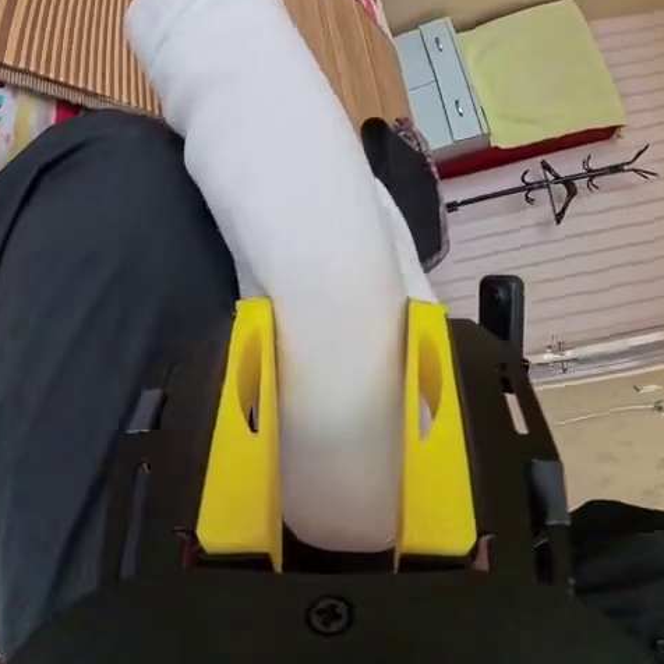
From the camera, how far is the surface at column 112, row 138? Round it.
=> Approximately 24 centimeters.
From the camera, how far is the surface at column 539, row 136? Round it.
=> Approximately 235 centimeters.
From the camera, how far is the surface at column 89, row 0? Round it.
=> Approximately 27 centimeters.
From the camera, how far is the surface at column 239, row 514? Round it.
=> Approximately 7 centimeters.
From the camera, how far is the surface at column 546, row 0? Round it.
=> Approximately 203 centimeters.
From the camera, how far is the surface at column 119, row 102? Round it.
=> Approximately 31 centimeters.
